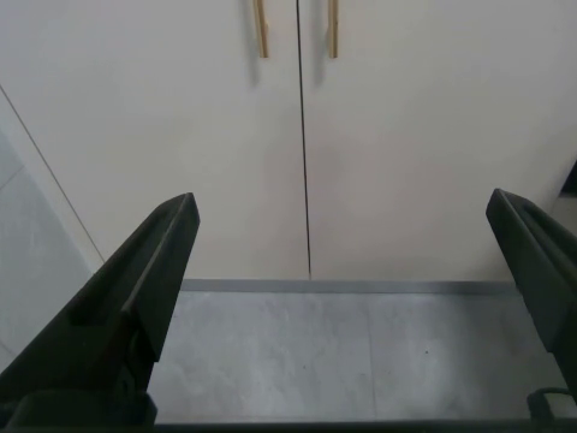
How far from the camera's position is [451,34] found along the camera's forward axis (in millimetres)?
436

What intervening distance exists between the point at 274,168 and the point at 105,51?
257mm

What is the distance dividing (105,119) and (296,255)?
0.37 meters

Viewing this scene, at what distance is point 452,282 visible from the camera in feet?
2.62

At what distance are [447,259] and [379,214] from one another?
0.576 feet

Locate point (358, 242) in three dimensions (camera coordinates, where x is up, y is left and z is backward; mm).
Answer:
(-46, -123, -675)

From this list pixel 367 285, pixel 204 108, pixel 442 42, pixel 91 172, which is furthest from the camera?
pixel 367 285

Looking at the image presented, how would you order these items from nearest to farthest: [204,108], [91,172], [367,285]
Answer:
1. [204,108]
2. [91,172]
3. [367,285]

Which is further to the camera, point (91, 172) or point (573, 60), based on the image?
point (91, 172)

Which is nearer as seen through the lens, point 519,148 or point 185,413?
point 519,148

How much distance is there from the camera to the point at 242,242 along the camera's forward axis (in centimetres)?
68.8

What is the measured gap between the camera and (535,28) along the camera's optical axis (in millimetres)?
425

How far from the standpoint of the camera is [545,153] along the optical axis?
533mm

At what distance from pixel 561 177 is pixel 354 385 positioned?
0.49m

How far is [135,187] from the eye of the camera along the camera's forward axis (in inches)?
24.38

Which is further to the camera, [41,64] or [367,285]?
[367,285]

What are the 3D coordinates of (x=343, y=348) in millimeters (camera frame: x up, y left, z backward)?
(-260, -107, -755)

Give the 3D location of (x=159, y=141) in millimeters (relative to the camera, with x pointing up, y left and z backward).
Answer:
(105, 181, -560)

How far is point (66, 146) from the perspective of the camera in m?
0.58

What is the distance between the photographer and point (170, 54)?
478 mm

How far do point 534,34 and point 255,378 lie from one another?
2.257 feet

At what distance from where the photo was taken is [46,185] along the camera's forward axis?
628mm

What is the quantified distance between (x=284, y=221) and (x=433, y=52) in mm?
337
